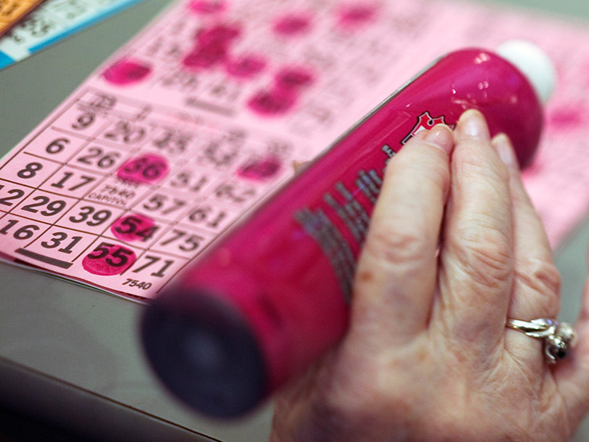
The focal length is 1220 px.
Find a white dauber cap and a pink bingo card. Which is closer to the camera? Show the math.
White dauber cap: pixel (531, 65), depth ≈ 40.1 cm
Pink bingo card: pixel (292, 106), depth ≈ 45.8 cm
Depths: 40.1 < 45.8
Closer to the camera: white dauber cap
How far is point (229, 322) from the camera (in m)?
0.287
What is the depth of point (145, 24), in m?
0.468
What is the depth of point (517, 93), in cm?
38.7
